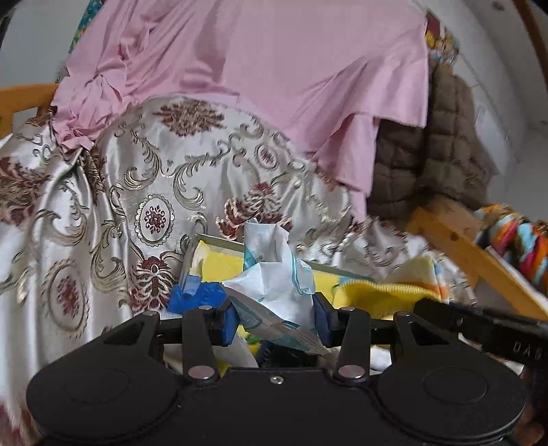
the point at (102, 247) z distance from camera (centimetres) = 26
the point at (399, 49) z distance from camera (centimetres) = 69
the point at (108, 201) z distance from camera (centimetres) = 31
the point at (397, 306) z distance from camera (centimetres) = 17
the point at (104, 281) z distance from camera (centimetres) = 23
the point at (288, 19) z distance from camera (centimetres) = 69
